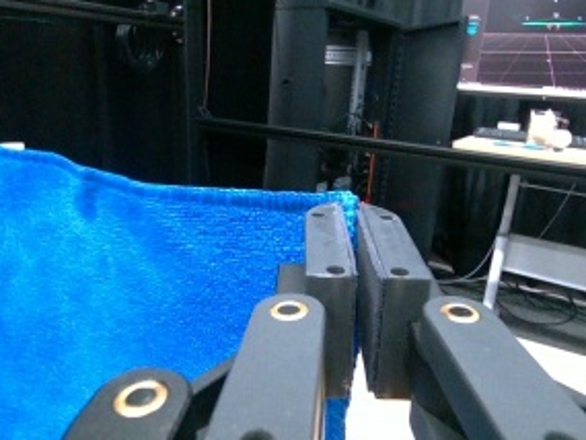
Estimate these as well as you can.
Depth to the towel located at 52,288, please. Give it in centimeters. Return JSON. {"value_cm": 18.5}
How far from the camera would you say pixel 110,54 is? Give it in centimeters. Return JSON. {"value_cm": 136.2}
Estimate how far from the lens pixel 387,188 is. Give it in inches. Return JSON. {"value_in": 82.6}
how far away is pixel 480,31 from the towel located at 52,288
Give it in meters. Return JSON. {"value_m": 1.597}
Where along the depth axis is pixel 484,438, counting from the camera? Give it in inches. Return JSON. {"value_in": 2.0}
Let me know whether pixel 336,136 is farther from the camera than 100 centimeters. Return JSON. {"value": true}
